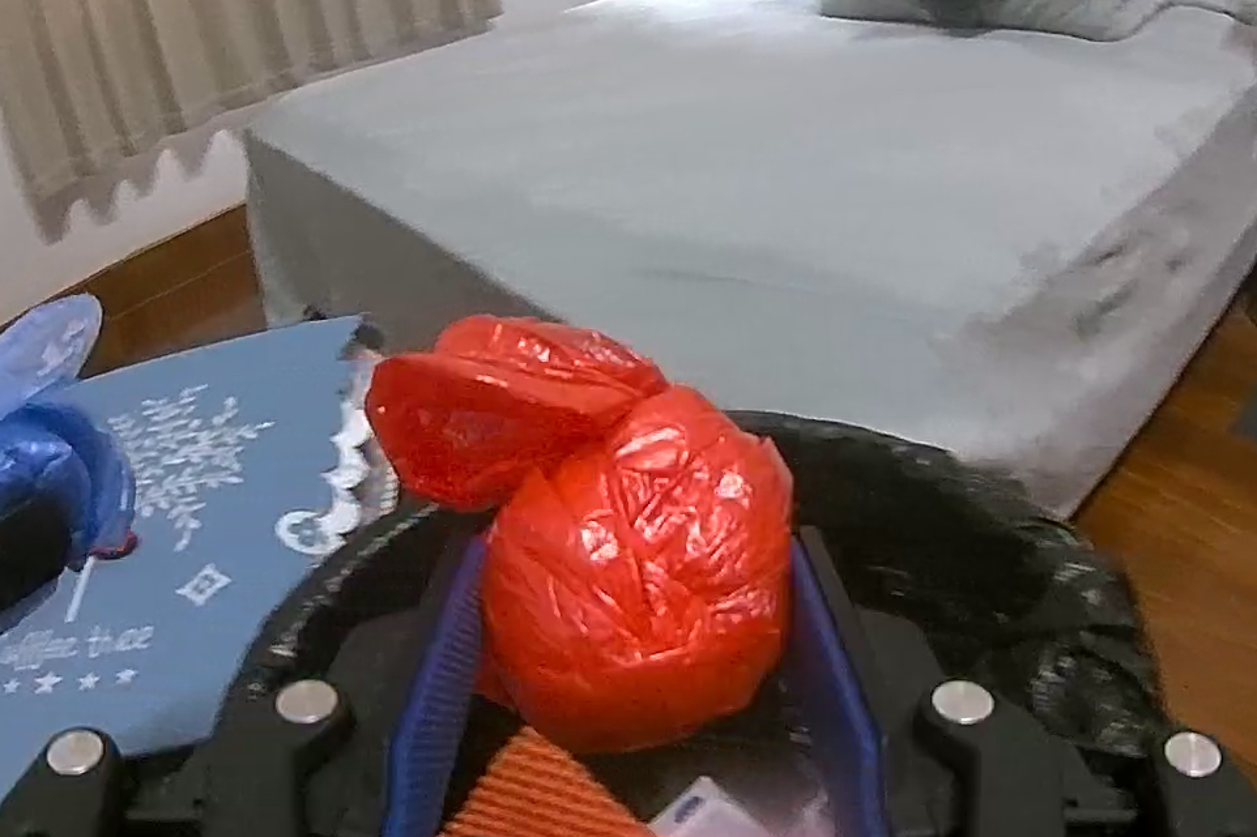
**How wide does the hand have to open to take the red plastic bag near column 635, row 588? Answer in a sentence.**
The red plastic bag near column 635, row 588 is approximately 46 millimeters in width.

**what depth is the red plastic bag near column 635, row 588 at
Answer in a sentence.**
The red plastic bag near column 635, row 588 appears at a camera distance of 102 millimeters.

